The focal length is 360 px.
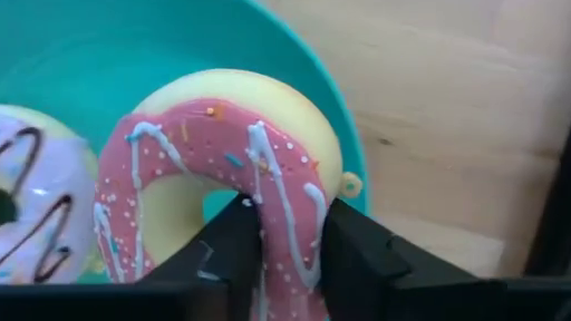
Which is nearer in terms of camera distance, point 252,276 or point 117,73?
point 252,276

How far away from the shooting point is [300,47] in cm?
14.3

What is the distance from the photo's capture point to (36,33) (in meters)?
0.14

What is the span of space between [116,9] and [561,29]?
193 mm

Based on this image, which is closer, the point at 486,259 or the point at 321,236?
the point at 321,236

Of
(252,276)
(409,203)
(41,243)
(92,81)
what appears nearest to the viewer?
(252,276)

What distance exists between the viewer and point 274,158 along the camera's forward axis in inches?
3.37

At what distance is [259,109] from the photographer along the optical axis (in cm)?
8.9

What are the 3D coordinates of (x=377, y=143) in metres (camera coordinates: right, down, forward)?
(0.041, -0.008, 0.169)

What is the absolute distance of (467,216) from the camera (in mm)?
177

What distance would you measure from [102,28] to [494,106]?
0.17 meters

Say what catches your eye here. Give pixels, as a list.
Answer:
- pink donut [225, 187]

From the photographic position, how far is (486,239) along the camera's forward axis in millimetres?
179

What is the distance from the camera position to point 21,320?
0.111 ft

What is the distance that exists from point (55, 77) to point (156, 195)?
3.56 inches

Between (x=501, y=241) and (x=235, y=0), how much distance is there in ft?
0.53

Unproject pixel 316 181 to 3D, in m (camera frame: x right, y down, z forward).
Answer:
(0.007, 0.005, 0.087)

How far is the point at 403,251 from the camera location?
7.1 centimetres
